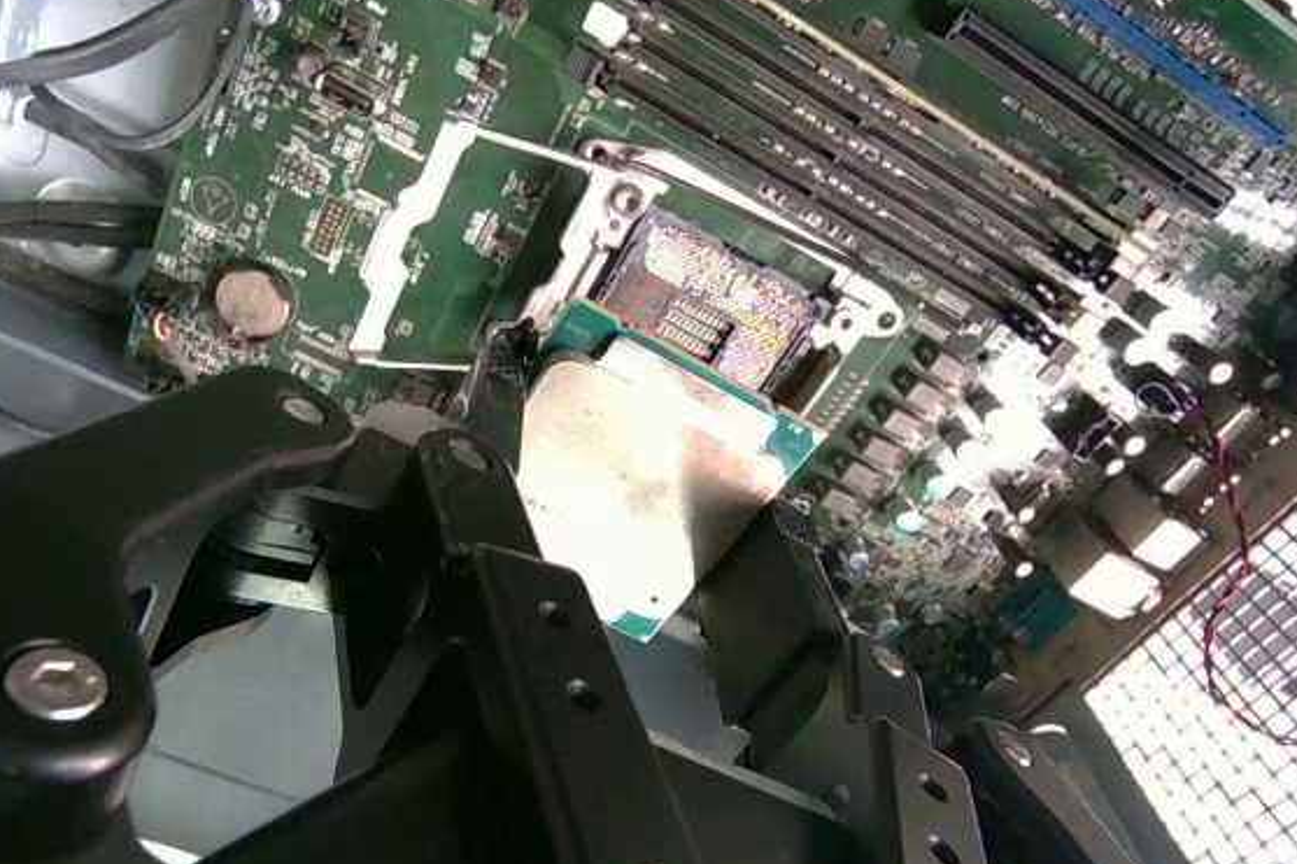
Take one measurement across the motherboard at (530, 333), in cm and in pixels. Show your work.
Actual span ~ 32.5 cm
Opposite edges: (131, 333), (1258, 333)
Span in pixels = 1258 - 131 = 1127 px
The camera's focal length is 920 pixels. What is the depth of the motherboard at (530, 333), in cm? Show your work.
Distance from the camera = focal length * actual span / span in pixels = 920 * 32.5 / 1127 = 26.5 cm
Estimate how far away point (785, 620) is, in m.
0.14
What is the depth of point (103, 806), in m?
0.06
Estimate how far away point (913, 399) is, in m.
0.27
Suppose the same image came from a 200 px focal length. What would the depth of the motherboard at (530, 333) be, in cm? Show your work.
Distance from the camera = focal length * actual span / span in pixels = 200 * 32.5 / 1127 = 5.8 cm
